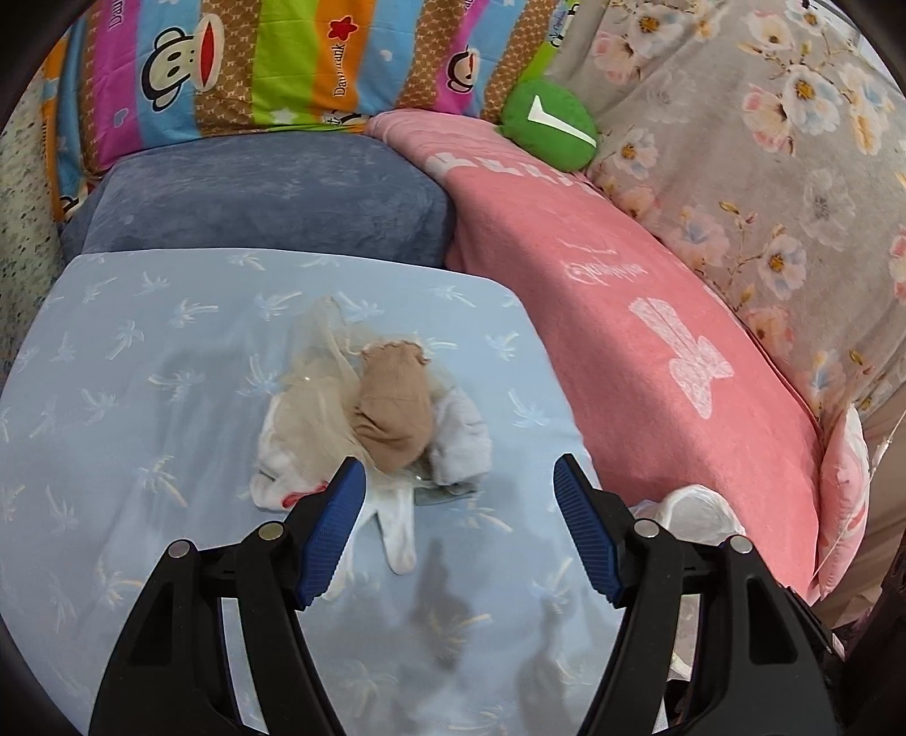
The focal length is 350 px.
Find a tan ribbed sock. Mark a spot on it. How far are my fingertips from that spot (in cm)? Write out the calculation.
Where the fingertips would meet: at (460, 460), depth: about 13.1 cm
Tan ribbed sock: at (394, 415), depth: about 21.5 cm
Ahead = object depth - fingertip depth = 21.5 - 13.1 = 8.4 cm
Right of the fingertips: about -4.1 cm
Down from the fingertips: about -0.6 cm
Total distance = sqrt(ahead^2 + right^2 + down^2) = sqrt(8.4^2 + (-4.1)^2 + (-0.6)^2) = 9.4 cm
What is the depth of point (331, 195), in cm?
51.5
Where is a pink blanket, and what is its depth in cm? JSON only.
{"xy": [674, 397], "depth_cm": 40.6}
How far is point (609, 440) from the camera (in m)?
0.474
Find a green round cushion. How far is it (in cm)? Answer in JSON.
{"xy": [542, 118], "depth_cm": 88.5}
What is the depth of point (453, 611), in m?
0.205
